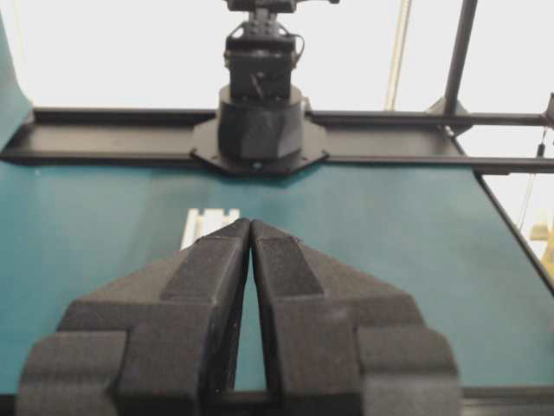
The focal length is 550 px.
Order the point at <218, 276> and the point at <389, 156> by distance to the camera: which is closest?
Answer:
point at <218, 276>
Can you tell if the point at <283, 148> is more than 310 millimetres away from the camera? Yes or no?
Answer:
yes
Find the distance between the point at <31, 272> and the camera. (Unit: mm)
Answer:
546
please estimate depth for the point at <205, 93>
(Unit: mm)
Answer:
1105
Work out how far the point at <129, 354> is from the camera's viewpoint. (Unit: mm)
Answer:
79
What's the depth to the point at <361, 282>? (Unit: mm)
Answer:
107
